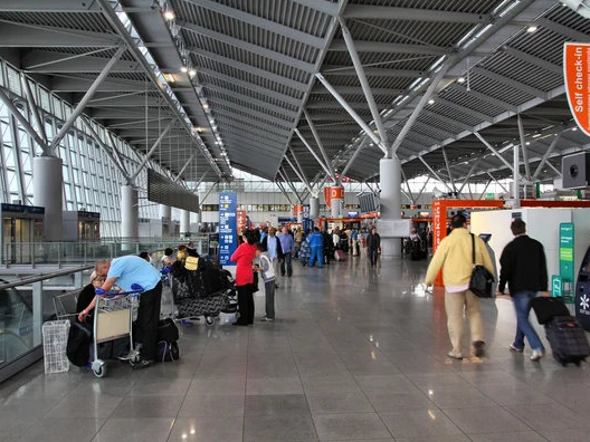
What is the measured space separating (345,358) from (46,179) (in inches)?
736

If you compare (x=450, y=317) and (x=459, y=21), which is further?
(x=459, y=21)

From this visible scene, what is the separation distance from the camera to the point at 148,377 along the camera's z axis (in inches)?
213

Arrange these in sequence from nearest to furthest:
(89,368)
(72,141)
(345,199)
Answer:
(89,368) < (72,141) < (345,199)

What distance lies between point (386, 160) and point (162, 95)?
11.1 m

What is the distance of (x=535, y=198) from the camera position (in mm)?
18602

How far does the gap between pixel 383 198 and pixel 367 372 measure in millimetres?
18448

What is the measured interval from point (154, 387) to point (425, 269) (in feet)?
51.6

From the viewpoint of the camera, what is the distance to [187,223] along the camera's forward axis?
65311 mm

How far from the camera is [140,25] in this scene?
1652 cm

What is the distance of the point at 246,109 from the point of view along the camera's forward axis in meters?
29.4

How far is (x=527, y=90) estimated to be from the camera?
23578 millimetres

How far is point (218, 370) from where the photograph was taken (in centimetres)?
568

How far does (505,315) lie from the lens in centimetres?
911

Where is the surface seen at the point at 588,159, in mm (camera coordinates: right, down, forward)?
(5565, -1177, 9811)

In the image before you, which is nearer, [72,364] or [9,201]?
[72,364]

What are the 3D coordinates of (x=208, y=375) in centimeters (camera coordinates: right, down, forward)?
(-91, 163, 546)

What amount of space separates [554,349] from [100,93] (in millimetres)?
28326

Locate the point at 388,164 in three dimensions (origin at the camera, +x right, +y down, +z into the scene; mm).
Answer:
(4141, -2503, 22982)

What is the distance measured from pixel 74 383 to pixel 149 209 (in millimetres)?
54533

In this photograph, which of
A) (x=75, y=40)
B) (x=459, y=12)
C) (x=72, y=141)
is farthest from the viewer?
(x=72, y=141)

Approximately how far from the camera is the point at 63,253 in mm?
19774

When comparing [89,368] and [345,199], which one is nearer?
[89,368]
